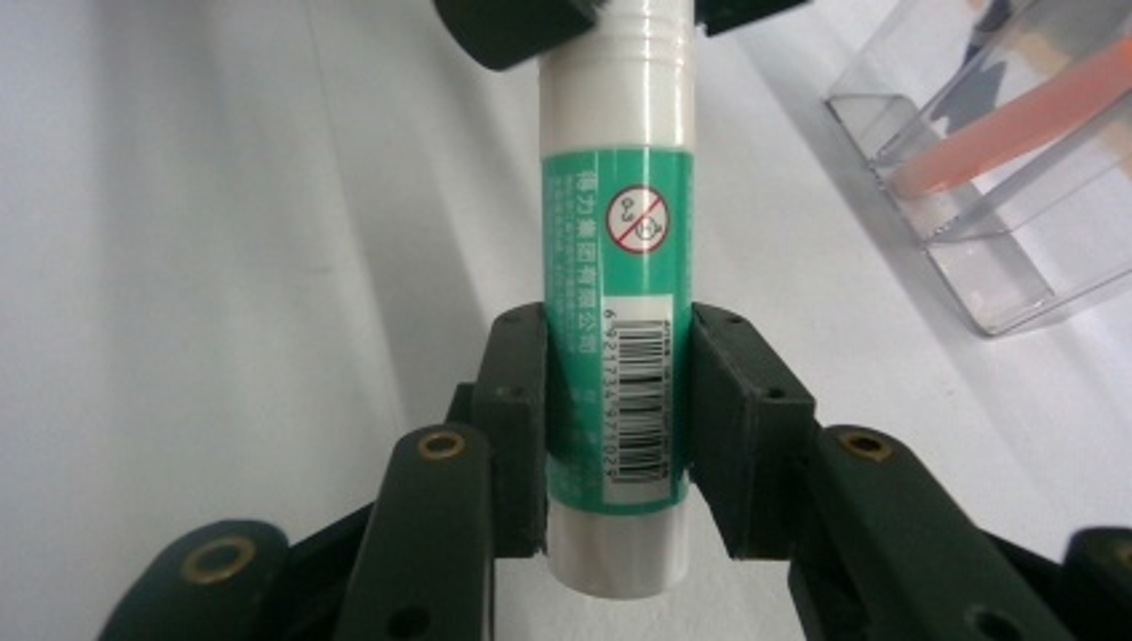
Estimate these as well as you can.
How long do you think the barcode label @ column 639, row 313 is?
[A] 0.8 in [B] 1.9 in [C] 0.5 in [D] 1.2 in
[D] 1.2 in
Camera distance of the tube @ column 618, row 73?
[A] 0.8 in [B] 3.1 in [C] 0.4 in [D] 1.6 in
[B] 3.1 in
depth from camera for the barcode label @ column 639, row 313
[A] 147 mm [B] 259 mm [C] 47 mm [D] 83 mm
[D] 83 mm
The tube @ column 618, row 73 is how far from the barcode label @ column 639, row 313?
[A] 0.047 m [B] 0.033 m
[B] 0.033 m
